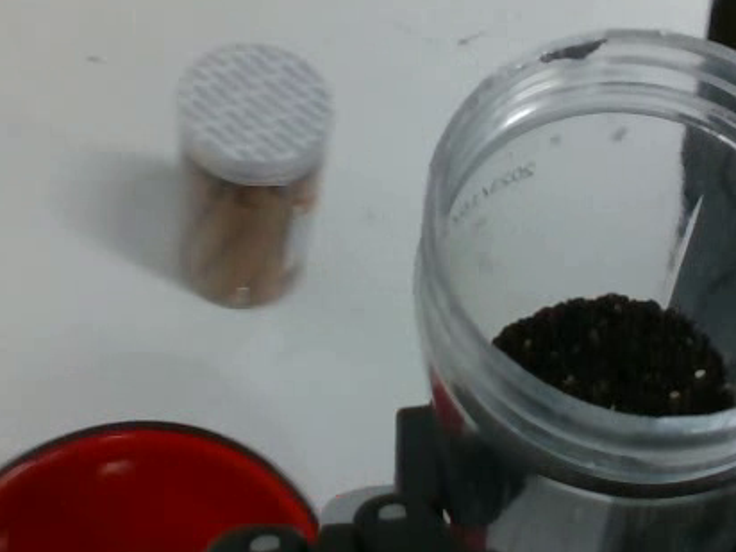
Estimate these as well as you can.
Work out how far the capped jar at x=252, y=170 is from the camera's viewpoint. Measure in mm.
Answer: 436 millimetres
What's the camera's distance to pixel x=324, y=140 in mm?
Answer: 449 millimetres
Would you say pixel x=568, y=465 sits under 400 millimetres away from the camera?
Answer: yes
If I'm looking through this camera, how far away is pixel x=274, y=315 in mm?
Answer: 530 millimetres
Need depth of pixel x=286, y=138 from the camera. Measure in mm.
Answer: 441 millimetres
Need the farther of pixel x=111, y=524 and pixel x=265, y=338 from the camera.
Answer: pixel x=265, y=338
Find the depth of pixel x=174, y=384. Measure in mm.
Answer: 503 millimetres
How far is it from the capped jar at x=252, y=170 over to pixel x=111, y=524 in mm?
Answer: 155 millimetres
